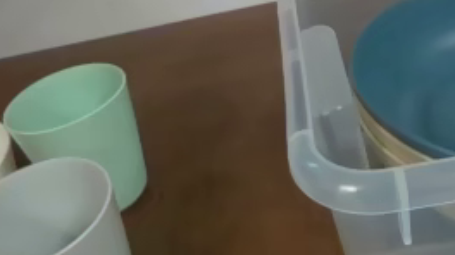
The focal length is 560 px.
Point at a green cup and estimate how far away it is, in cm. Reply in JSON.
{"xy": [73, 93], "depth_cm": 37.6}
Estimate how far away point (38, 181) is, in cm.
28.6
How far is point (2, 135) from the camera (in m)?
0.398
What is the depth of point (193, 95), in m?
0.484
